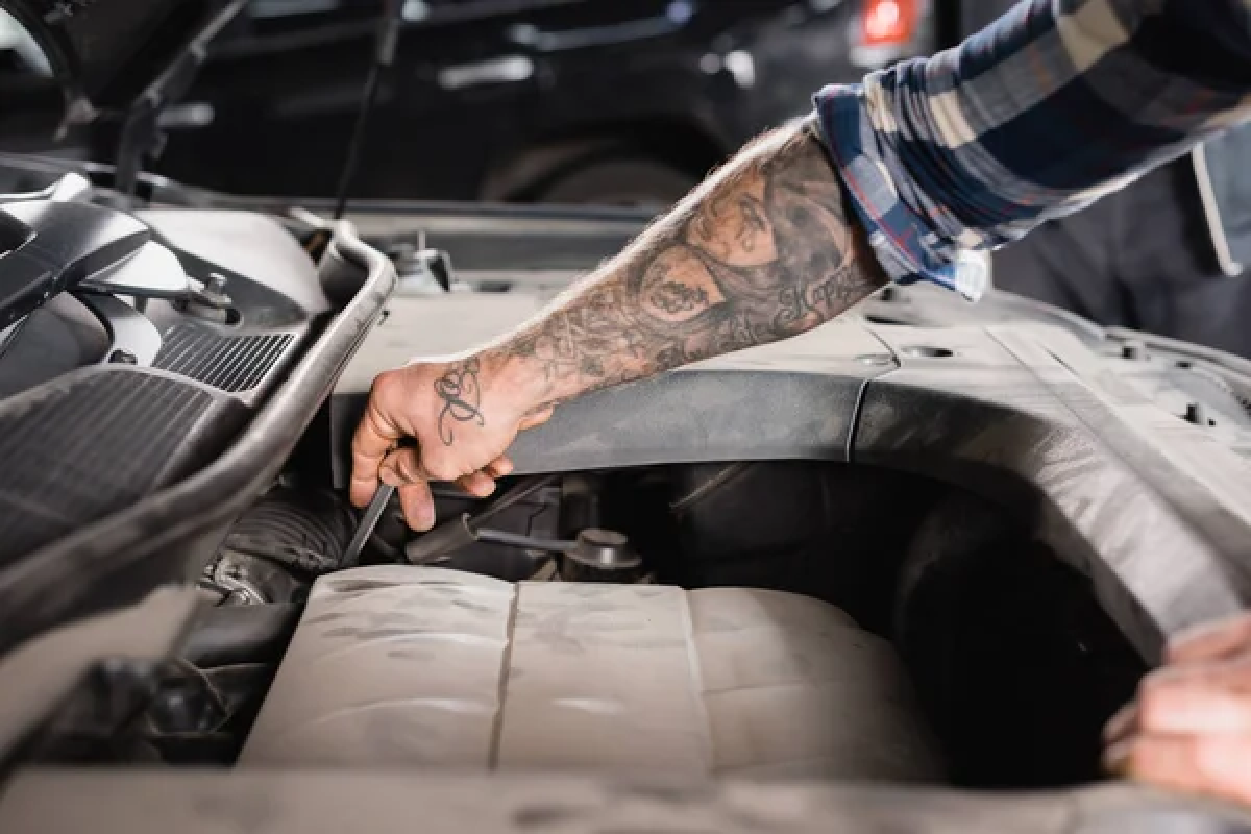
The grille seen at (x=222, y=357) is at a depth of one hundred twenty centimetres.
